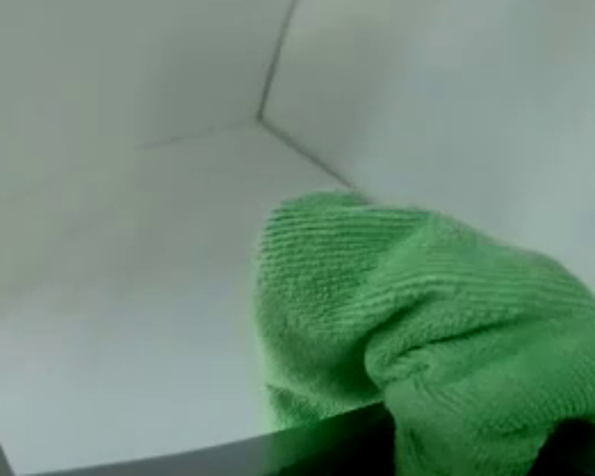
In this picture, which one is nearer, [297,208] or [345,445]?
[345,445]

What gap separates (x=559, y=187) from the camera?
5.14 inches

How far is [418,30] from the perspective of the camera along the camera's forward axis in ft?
0.503

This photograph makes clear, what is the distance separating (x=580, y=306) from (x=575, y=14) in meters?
0.132

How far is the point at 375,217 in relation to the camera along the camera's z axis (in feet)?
0.275

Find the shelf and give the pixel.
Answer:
[55,301]

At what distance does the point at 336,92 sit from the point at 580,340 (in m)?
0.187

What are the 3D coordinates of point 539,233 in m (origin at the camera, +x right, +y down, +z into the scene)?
(0.121, -0.003, 0.146)

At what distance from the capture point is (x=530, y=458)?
0.056 meters

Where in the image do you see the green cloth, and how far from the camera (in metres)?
(445, 347), 0.070 metres

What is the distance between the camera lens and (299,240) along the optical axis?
8.7 centimetres

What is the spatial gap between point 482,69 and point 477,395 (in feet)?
0.485

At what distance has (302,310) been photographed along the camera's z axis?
0.086 metres

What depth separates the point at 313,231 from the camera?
0.086m

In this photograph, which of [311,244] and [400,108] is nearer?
[311,244]

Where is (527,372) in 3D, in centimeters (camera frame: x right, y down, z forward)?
(4.7, 3.1, 6.0)

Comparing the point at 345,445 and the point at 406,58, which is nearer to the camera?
the point at 345,445

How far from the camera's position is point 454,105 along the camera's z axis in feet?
0.508
